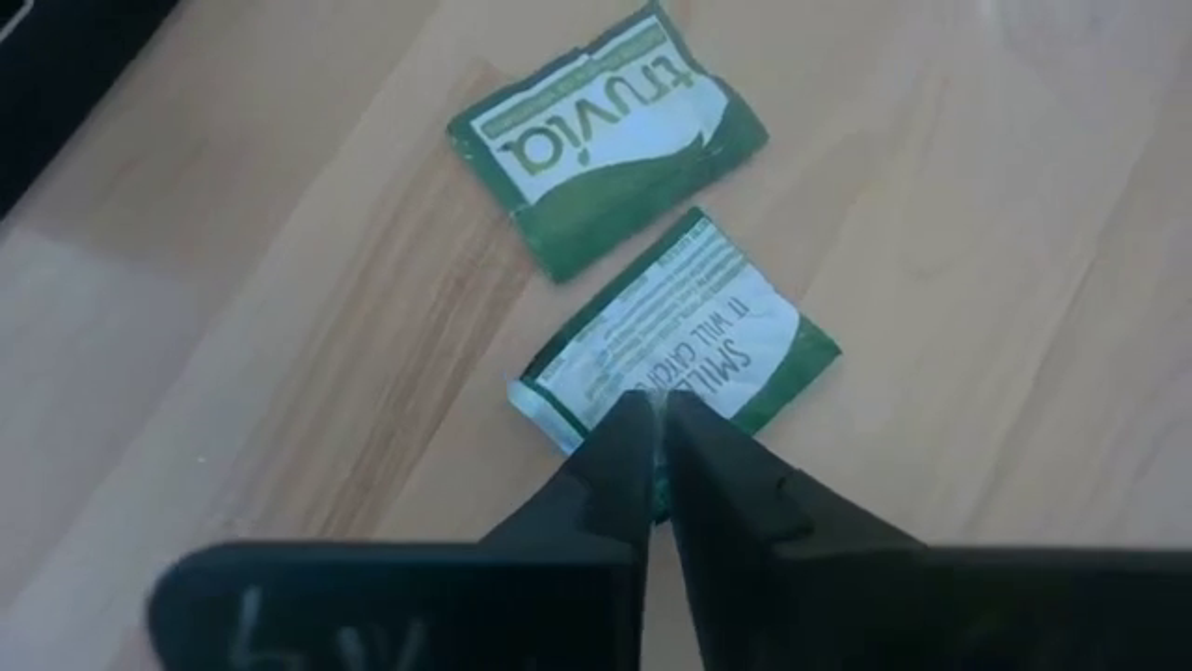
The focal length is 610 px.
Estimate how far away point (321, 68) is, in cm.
10.5
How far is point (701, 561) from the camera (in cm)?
8.5
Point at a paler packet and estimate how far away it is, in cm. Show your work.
Pixel: (598, 140)
Endpoints: (503, 204), (704, 69)
Span in pixels = √((704 - 503)² + (204 - 69)²) = 242 px
True span ≈ 4.3 cm
Distance from the camera = focal length × true span / span in pixels = 610 × 4.3 / 242 = 10.8 cm
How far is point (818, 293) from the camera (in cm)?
10.5
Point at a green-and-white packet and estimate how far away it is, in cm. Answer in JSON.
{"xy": [690, 327], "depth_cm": 10.1}
